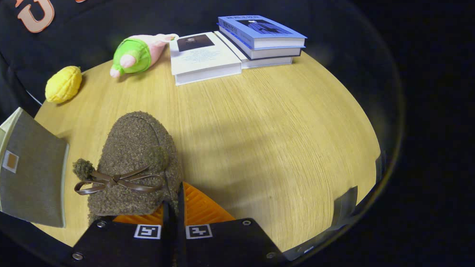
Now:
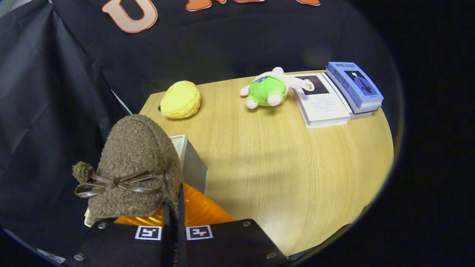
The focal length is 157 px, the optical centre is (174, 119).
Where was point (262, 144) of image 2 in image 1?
[119, 111]
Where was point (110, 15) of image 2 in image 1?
[22, 21]
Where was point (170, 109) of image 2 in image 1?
[49, 94]
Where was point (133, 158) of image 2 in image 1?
moved
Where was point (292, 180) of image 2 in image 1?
hidden
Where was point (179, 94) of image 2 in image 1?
[56, 79]
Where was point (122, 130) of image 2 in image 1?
moved
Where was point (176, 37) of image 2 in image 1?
[68, 28]
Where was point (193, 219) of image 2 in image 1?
on the gripper
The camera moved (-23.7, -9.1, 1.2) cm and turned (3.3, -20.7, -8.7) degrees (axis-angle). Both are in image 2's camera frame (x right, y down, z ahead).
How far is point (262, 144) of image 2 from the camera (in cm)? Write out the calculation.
Match in image 1: (119, 111)
Lens distortion: too large to triangulate
Estimated depth ≈ 38.3 cm
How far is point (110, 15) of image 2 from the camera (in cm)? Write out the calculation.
Match in image 1: (22, 21)
Lens distortion: too large to triangulate
Estimated depth ≈ 63.6 cm
